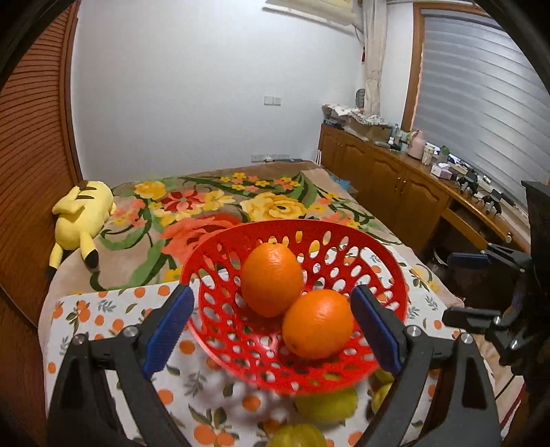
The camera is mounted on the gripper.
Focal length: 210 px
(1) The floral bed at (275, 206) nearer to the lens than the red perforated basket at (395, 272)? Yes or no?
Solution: no
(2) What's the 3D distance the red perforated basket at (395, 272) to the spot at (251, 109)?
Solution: around 1.98 metres
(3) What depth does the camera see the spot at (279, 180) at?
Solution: around 1.29 metres
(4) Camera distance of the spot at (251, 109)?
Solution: around 1.77 metres
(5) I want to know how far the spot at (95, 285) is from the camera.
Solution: around 0.48 metres
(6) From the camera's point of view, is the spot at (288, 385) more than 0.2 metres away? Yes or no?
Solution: no
